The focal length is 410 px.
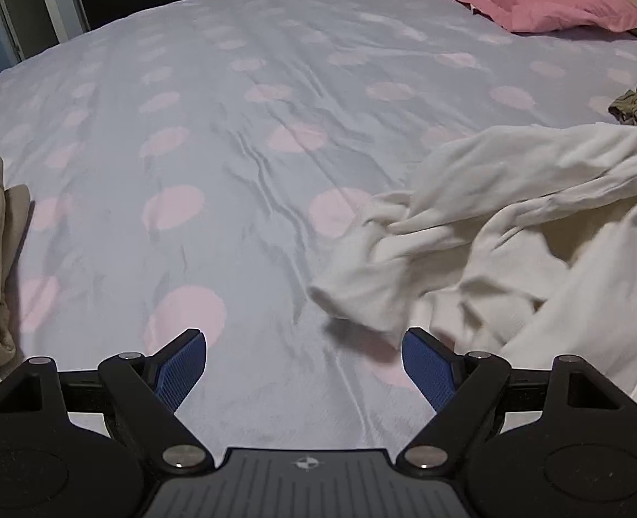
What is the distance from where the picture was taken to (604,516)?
0.134 feet

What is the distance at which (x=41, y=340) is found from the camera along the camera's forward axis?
0.305 meters

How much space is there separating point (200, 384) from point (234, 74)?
0.543m

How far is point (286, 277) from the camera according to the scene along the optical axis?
33.2cm

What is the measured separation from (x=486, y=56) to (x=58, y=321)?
752 mm

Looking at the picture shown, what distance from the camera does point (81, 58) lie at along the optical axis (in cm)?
88.1

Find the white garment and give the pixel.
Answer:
(553, 223)

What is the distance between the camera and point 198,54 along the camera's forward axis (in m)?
0.736

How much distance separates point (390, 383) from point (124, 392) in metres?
0.212

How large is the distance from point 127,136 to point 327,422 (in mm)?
488

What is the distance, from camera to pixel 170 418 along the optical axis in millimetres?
72

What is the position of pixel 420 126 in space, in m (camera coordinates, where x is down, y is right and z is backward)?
(-0.160, 0.126, -0.475)

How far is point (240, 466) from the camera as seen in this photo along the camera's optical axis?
60 mm

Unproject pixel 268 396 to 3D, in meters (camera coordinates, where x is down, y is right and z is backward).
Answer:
(0.092, -0.033, -0.265)

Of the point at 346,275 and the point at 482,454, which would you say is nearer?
the point at 482,454

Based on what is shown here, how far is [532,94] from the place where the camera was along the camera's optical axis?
53.3cm

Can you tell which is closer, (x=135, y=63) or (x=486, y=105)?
(x=486, y=105)

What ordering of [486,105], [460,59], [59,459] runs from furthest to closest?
[460,59] > [486,105] > [59,459]
